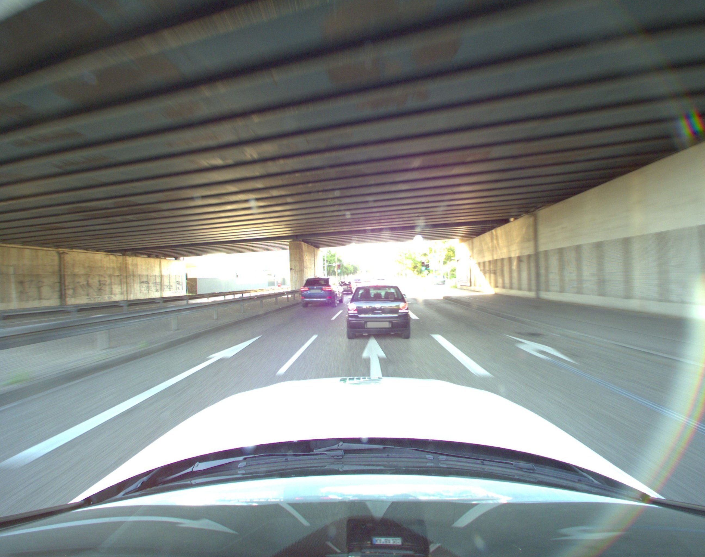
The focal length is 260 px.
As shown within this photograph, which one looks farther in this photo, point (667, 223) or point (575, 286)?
point (575, 286)

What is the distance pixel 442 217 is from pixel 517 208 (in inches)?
161

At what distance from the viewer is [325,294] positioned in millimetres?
13997

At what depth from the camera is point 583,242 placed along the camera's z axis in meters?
10.6

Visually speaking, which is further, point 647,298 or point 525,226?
point 525,226

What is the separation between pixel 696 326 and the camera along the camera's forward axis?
617cm

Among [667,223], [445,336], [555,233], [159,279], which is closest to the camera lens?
[445,336]

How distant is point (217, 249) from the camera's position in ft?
93.9

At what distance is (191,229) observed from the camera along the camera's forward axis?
1714 centimetres

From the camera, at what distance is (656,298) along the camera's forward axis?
7851 mm

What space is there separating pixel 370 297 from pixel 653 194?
9107mm

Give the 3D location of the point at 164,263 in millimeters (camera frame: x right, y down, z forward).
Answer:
(-23571, -1636, 32275)

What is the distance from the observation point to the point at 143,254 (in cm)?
2989

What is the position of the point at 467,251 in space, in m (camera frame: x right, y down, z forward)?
(10.35, -2.39, 24.68)

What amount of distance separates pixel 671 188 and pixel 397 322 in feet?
28.2

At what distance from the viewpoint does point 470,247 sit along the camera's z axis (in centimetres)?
2406

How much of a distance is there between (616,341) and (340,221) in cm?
1375

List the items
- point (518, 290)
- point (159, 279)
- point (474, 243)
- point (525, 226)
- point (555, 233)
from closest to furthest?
1. point (555, 233)
2. point (525, 226)
3. point (518, 290)
4. point (474, 243)
5. point (159, 279)

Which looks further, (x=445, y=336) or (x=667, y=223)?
(x=667, y=223)

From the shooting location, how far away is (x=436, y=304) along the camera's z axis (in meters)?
15.2

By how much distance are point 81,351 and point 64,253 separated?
2493 cm

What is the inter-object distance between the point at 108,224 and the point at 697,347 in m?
23.9

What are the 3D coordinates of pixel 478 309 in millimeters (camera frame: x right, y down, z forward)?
(5692, 1488, 12410)
